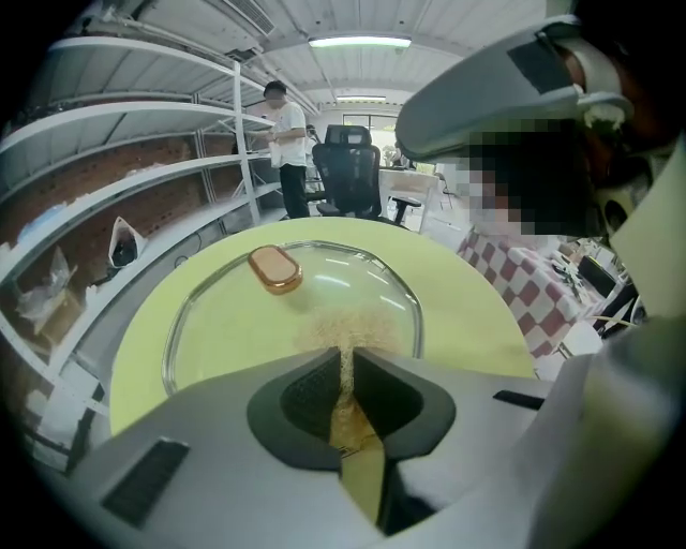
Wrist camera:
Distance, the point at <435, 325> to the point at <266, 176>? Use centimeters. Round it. 298 centimeters
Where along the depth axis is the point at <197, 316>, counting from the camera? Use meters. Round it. 0.17 meters
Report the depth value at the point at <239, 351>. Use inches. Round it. 6 inches
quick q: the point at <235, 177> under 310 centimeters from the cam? yes
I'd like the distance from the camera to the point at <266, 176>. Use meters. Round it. 2.29 meters
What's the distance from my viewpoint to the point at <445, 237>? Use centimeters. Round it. 218 centimeters
